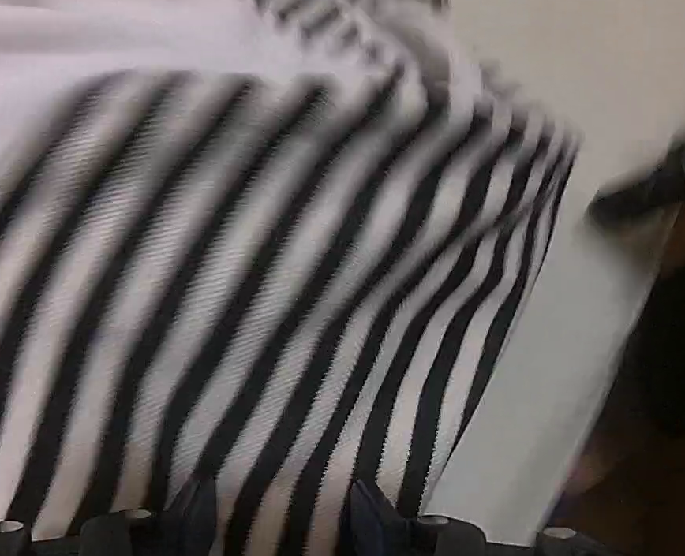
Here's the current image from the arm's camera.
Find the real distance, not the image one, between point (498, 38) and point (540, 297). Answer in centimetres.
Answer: Roughly 19.5 cm in a straight line.
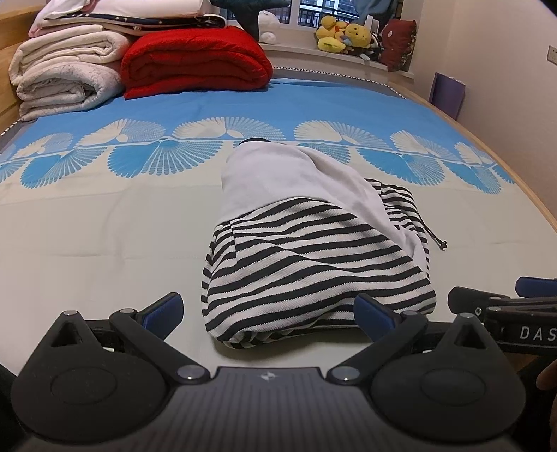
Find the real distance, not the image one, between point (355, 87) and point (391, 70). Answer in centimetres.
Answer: Roughly 49.3 cm in a straight line.
